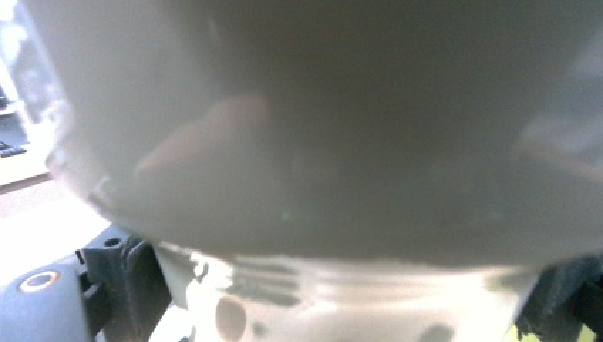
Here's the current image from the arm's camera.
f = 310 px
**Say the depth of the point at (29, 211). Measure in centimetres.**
Roughly 117.0cm.

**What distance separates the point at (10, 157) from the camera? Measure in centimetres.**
Roughly 120.2cm.

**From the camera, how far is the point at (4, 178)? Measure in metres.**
Roughly 1.068m.

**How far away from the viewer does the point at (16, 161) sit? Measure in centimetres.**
Roughly 115.5cm.

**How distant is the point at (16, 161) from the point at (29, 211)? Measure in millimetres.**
Roughly 194mm.

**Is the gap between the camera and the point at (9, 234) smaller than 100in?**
Yes.

